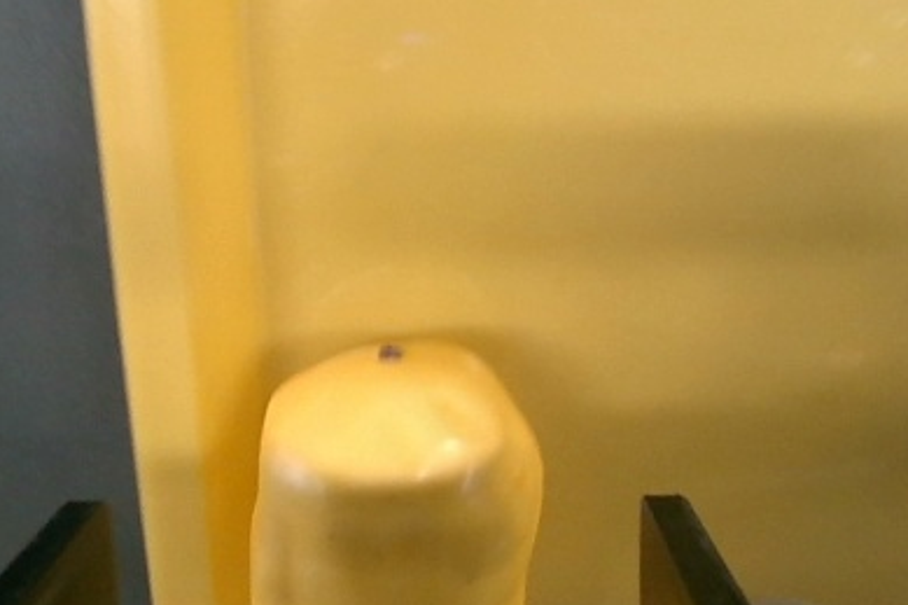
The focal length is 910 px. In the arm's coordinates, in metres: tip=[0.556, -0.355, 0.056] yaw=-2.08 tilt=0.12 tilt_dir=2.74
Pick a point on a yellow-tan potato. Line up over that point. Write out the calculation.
Yellow-tan potato: pixel (395, 547)
Where the gripper would land: (383, 519)
Offset right in the picture ≈ 0.003 m
Offset up in the picture ≈ -0.007 m
Picture right, in the arm's axes = (cos(yaw), sin(yaw)) = (cos(-2.08), sin(-2.08)) = (-0.487, -0.873)
Picture up, in the arm's axes = (-sin(yaw), cos(yaw)) = (0.873, -0.487)
Move = offset right × picture right + offset up × picture up = 0.003 × (-0.487, -0.873) + (-0.007) × (0.873, -0.487) = (-0.008, 0.001) m
Goal = tip + move = (0.556, -0.355) + (-0.008, 0.001) = (0.548, -0.354) m
Length of the move = √((-0.008)² + 0.001²) = 0.008 m
Lined up before moving (within 0.02 m)? 0.008 < 0.02, so yes
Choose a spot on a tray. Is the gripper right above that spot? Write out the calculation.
Tray: pixel (734, 113)
Where the gripper would land: (383, 519)
Offset right in the picture ≈ 0.080 m
Offset up in the picture ≈ 0.074 m
Picture right, in the arm's axes = (cos(yaw), sin(yaw)) = (cos(-2.08), sin(-2.08)) = (-0.487, -0.873)
Picture up, in the arm's axes = (-sin(yaw), cos(yaw)) = (0.873, -0.487)
Move = offset right × picture right + offset up × picture up = 0.080 × (-0.487, -0.873) + 0.074 × (0.873, -0.487) = (0.026, -0.106) m
Goal = tip + move = (0.556, -0.355) + (0.026, -0.106) = (0.582, -0.461) m
Length of the move = √(0.026² + (-0.106)²) = 0.109 m
Lined up (within 0.02 m)? 0.109 ≥ 0.02, so no
